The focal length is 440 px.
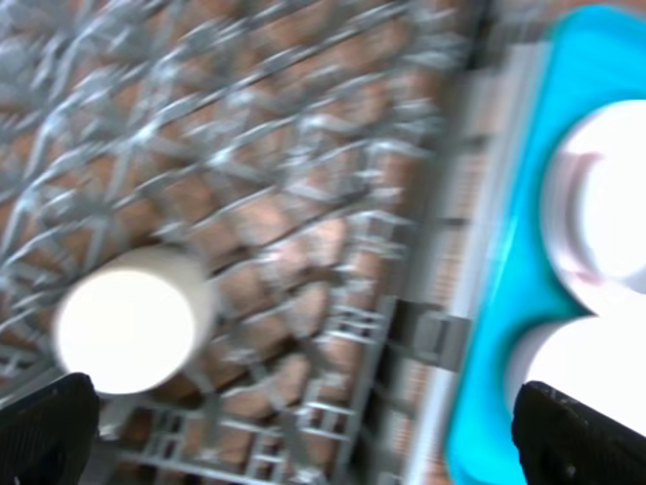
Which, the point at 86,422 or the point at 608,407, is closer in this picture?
the point at 86,422

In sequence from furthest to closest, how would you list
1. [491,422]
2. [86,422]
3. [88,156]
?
[491,422]
[88,156]
[86,422]

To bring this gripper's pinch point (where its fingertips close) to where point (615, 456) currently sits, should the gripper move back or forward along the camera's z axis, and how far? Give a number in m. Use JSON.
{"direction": "back", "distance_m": 0.028}

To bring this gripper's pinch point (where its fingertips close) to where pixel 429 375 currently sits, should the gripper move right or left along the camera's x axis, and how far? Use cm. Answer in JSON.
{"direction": "right", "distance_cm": 6.3}

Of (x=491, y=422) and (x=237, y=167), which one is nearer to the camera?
(x=237, y=167)

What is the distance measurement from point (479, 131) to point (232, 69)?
0.171 meters

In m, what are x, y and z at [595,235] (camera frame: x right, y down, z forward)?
(0.223, -0.006, 0.363)

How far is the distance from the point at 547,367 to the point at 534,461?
250 millimetres

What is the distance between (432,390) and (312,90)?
0.702ft

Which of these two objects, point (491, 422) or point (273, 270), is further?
point (491, 422)

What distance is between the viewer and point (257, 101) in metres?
0.307

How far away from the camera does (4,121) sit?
0.885 feet

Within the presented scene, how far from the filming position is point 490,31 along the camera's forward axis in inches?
11.37

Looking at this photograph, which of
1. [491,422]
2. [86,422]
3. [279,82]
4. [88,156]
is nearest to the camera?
[86,422]

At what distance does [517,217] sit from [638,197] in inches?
4.31

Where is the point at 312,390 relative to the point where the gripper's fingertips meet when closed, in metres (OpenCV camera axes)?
(-0.003, 0.072, 0.219)

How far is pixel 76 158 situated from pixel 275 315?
17.0 cm

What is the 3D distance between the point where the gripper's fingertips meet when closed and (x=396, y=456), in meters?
0.184

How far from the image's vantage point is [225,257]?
0.308 meters

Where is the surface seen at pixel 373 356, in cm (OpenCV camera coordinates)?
(3.6, 8.2, 31.8)

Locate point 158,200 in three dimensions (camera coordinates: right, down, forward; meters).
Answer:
(-0.113, -0.029, 0.296)

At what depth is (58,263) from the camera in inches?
11.04

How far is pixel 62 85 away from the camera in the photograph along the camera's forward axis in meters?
0.278

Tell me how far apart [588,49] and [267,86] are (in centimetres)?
27.7

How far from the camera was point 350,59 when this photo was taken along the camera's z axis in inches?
12.61

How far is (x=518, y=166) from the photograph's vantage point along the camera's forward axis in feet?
1.177

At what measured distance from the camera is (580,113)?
37.1cm
